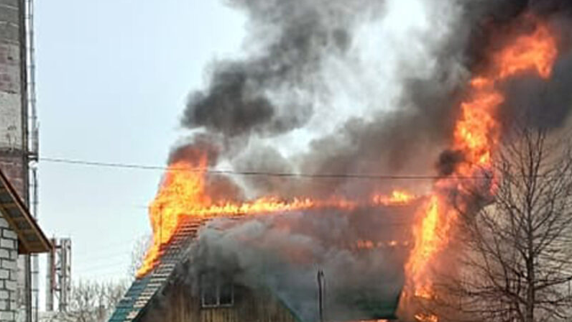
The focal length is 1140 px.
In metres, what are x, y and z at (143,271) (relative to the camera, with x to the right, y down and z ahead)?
(-4.79, 3.71, 38.50)

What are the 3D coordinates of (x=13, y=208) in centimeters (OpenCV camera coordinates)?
(-564, 97, 2378)

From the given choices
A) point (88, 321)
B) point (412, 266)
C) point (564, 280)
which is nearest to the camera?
point (564, 280)

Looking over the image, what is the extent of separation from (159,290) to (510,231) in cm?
1318

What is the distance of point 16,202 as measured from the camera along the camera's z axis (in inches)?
926

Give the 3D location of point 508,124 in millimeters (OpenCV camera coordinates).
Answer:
(6043, -985, 30809)

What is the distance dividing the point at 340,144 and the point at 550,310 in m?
10.6

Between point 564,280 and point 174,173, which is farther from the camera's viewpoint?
point 174,173

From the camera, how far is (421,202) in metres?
34.3

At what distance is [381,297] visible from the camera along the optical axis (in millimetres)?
35084

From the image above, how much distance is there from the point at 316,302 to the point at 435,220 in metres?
4.62

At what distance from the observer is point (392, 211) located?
35.1 meters

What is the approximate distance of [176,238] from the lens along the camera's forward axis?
37208mm

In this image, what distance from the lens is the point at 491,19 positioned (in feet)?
102

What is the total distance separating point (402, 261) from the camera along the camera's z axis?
34777mm

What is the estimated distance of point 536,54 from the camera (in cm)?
3069

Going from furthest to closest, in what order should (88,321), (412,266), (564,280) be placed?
(88,321), (412,266), (564,280)

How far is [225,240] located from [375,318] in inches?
205

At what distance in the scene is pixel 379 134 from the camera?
35235 millimetres

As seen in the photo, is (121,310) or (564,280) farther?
(121,310)

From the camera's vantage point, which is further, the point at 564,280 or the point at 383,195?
the point at 383,195

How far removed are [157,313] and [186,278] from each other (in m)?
1.43

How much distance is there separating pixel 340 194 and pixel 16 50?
17768 millimetres
